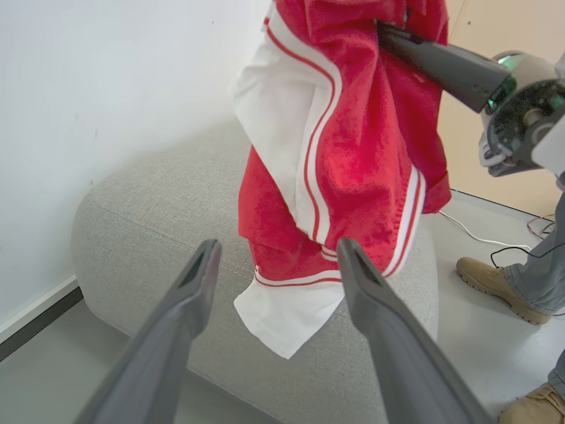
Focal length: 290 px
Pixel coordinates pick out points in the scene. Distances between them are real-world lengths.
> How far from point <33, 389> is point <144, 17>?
Approximately 715 mm
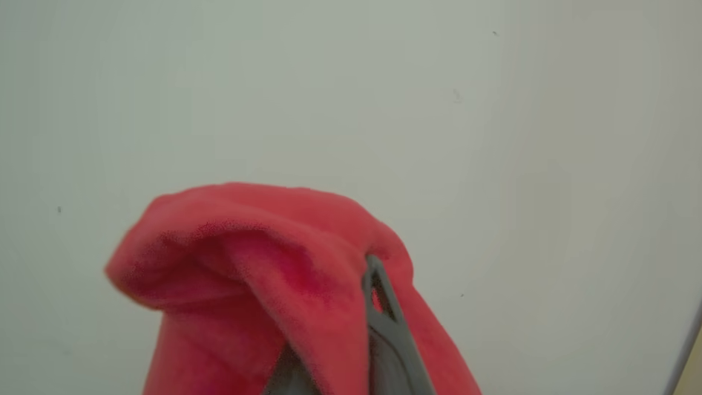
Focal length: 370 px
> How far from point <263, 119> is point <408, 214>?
Approximately 215 mm
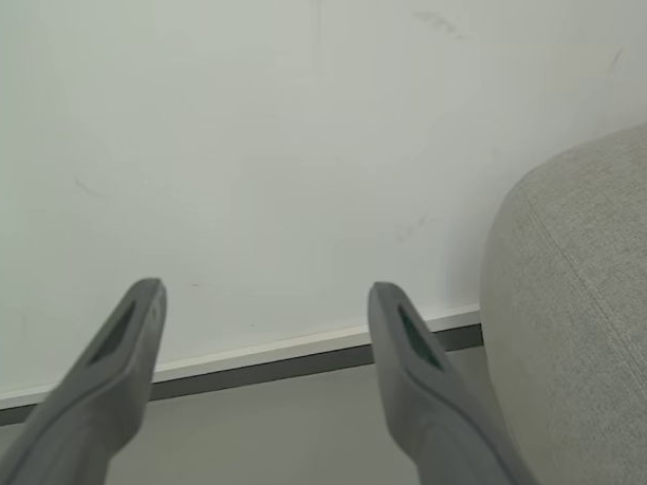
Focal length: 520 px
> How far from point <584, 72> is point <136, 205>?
Approximately 508 mm
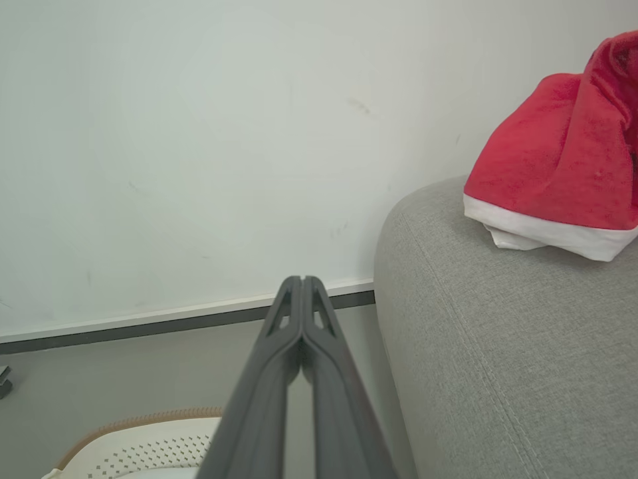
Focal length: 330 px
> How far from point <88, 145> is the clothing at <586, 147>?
Approximately 682 mm
